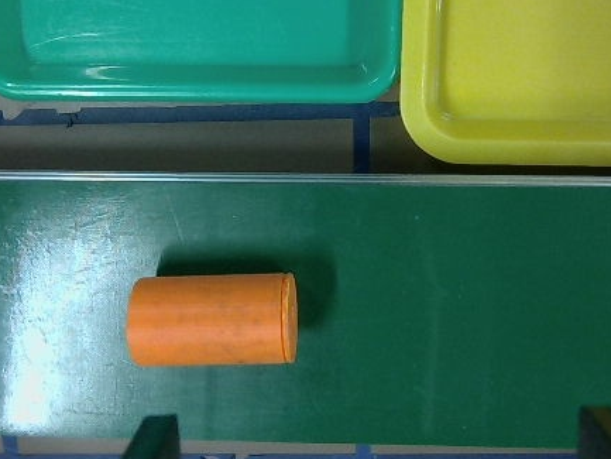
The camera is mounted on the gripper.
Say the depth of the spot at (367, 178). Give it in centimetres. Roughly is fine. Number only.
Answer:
34
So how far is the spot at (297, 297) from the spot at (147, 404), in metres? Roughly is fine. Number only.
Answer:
0.11
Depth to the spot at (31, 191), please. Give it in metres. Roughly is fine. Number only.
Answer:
0.35
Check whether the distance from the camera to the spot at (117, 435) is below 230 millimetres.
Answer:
no
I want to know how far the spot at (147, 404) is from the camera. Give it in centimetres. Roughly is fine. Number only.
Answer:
38
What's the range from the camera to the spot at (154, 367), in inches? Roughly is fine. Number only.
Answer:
15
